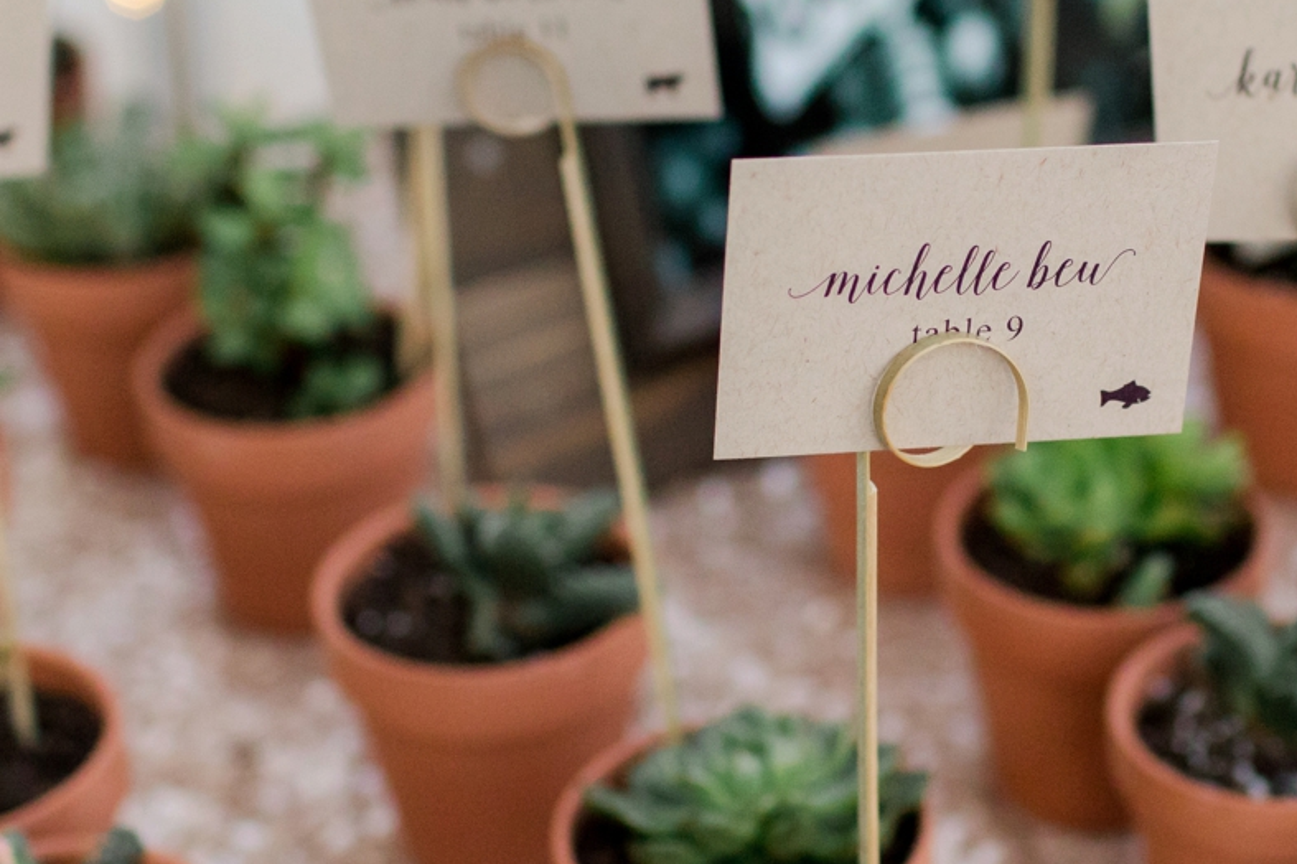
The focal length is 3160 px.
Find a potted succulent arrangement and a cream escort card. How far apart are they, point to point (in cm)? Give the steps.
Potted succulent arrangement: at (280, 371), depth ≈ 76.6 cm
Cream escort card: at (966, 277), depth ≈ 49.8 cm
Difference across the image ≈ 14.8 cm
Depth difference = 76.6 − 49.8 = 26.8 cm
Distance = √(difference across the image² + depth difference²) = √(14.8² + 26.8²) = 30.6 cm
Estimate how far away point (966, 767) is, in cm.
70.5
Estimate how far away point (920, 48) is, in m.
0.81
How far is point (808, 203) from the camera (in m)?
0.49
